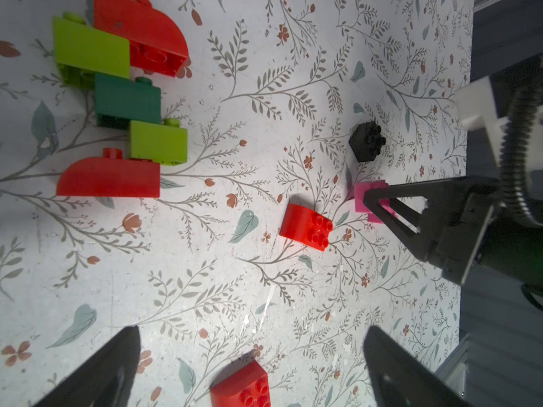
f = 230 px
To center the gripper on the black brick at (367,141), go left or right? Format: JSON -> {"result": "right"}
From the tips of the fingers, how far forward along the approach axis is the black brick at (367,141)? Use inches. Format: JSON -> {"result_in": 8.1}
